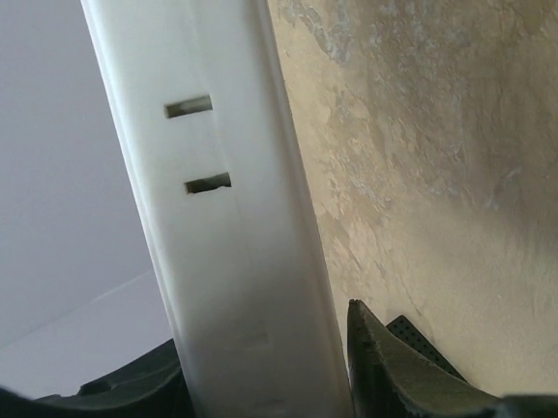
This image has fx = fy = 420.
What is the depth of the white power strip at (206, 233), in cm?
7.0
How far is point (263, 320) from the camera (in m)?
0.07
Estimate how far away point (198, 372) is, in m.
0.07
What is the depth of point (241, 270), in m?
0.07
